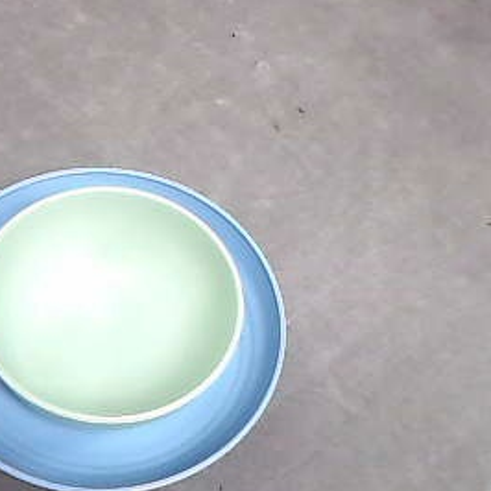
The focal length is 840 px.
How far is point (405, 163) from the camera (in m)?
0.568
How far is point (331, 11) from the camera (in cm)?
63.4
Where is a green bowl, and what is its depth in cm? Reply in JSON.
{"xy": [104, 292], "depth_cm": 47.6}
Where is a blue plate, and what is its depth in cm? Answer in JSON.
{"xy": [52, 451], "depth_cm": 42.4}
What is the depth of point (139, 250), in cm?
48.0
